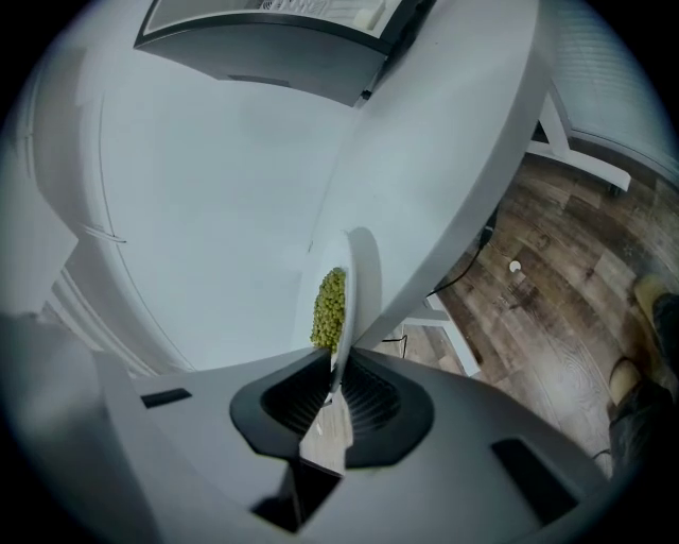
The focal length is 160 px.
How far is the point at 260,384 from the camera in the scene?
55mm

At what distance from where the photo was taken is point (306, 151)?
479mm

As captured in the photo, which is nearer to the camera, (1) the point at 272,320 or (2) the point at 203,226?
(2) the point at 203,226

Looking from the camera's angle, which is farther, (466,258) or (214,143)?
(466,258)

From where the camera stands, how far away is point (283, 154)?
477 millimetres

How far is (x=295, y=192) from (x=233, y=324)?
44.27 inches

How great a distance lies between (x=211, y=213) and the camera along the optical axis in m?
0.577

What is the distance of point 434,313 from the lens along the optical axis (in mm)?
658

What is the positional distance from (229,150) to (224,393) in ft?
2.357

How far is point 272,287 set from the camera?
0.882 metres

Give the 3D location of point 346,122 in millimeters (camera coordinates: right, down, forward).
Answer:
(21, -489, 421)

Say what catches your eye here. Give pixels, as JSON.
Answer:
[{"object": "peas", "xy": [332, 307]}]

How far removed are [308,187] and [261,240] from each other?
32.5 centimetres

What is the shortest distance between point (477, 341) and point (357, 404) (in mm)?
783

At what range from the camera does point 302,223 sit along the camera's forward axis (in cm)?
65.4

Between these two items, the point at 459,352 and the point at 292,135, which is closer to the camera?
the point at 292,135

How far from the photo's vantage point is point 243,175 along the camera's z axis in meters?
0.505

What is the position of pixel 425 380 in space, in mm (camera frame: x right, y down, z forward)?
(38, 49, 58)
